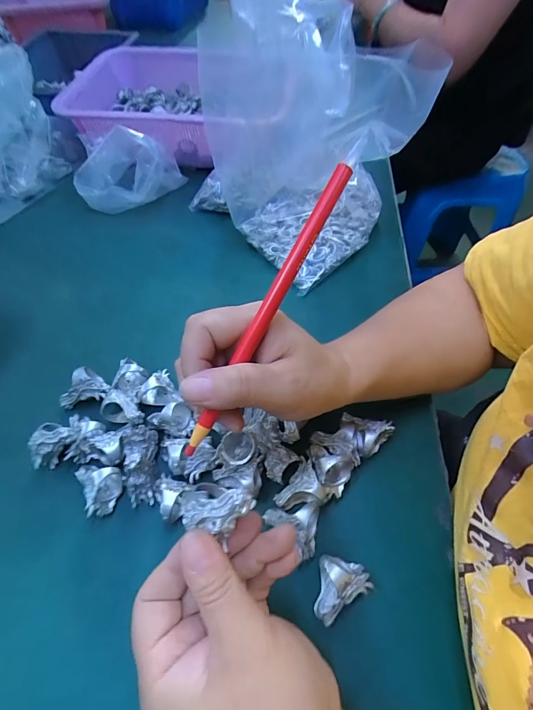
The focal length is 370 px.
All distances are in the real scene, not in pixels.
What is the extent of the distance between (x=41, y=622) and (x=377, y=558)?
216 mm

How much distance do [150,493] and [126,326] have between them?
17.2 cm

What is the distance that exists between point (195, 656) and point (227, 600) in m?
0.03

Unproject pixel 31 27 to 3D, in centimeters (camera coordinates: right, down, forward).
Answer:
(-46.1, -64.4, 72.7)

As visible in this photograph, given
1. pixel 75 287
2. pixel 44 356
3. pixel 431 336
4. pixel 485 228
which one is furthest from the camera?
pixel 485 228

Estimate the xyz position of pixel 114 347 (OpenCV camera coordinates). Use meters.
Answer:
(-0.146, -0.007, 0.356)

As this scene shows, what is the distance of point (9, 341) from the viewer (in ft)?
1.20

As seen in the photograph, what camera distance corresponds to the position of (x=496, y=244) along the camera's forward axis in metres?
0.28

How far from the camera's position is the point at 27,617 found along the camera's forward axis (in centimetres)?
23.1

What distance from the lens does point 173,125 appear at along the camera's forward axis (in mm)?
449

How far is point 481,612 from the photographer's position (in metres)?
0.19

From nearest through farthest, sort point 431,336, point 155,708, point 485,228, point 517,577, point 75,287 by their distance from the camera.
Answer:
point 155,708 → point 517,577 → point 431,336 → point 75,287 → point 485,228

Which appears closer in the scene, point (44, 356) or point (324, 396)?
point (324, 396)

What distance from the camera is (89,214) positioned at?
484 millimetres

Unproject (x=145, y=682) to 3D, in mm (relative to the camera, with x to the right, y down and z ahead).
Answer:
(-50, 137, 155)

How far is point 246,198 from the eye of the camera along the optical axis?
447 millimetres

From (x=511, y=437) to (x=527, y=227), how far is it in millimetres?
150

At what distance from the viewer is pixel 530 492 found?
0.20 meters

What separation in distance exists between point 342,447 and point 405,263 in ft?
0.77

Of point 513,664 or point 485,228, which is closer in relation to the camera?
point 513,664

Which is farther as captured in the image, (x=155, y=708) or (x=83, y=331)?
(x=83, y=331)

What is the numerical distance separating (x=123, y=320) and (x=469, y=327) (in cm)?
31.2

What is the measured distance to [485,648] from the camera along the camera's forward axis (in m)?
0.18
